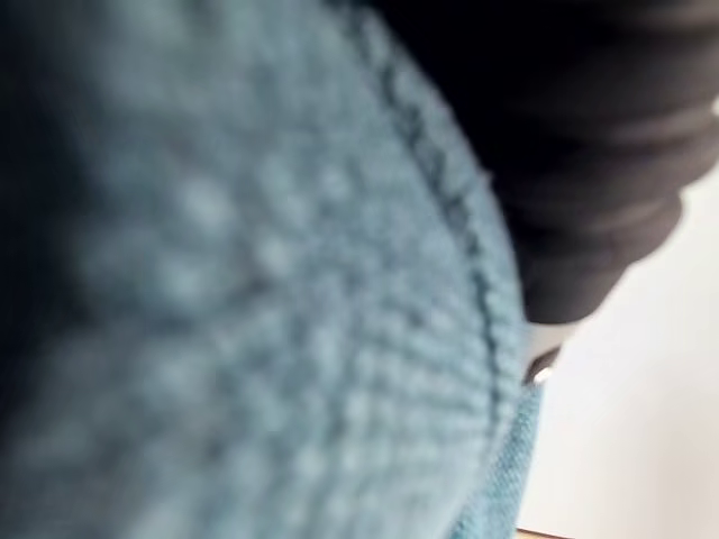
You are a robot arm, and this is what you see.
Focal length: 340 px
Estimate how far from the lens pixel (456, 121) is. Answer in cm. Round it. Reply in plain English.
Measured from the camera, pixel (456, 121) is 6 centimetres away.
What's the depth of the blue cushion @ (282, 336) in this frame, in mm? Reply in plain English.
The z-distance from the camera to the blue cushion @ (282, 336) is 41 millimetres.
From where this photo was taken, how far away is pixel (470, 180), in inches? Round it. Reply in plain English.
Pixel (470, 180) appears at a camera distance of 2 inches.
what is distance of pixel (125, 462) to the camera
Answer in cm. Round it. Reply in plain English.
The camera is separated from pixel (125, 462) by 3 centimetres.
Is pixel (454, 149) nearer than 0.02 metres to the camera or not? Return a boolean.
false
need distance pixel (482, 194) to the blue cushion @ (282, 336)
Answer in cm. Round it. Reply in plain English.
The direct distance between pixel (482, 194) and the blue cushion @ (282, 336) works out to 4 centimetres.
